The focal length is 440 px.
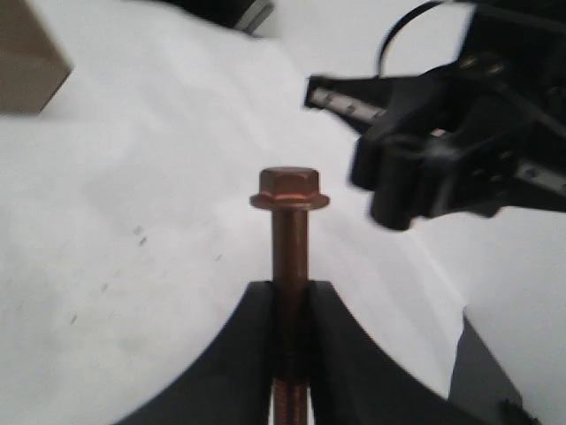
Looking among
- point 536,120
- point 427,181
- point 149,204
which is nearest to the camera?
point 427,181

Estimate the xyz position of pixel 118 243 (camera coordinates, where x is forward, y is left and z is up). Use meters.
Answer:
(0.290, 0.109, -0.033)

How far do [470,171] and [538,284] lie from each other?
64.4cm

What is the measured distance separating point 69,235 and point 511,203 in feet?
0.800

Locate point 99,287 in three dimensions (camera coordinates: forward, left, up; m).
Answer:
(0.260, 0.109, -0.055)

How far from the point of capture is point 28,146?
0.284 metres

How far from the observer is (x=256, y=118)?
581 mm

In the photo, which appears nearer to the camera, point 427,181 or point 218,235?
point 427,181

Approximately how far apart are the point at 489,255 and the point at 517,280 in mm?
56

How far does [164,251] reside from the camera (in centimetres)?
31.5

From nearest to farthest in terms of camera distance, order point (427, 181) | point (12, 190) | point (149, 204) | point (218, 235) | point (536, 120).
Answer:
1. point (427, 181)
2. point (536, 120)
3. point (12, 190)
4. point (149, 204)
5. point (218, 235)

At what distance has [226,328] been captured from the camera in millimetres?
90

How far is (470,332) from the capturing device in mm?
711

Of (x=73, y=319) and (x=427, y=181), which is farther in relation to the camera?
(x=73, y=319)

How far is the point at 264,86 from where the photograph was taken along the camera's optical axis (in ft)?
2.215

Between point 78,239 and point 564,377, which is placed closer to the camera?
point 78,239

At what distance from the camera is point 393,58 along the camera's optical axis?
75.8 centimetres

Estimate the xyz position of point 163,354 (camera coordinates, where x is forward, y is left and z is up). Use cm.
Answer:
(26.4, 7.2, -9.7)

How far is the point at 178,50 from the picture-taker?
52.8cm

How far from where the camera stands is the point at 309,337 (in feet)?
0.339

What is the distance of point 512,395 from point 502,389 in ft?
0.120

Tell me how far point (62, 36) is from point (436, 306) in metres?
0.590

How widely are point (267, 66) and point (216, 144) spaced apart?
0.323 metres
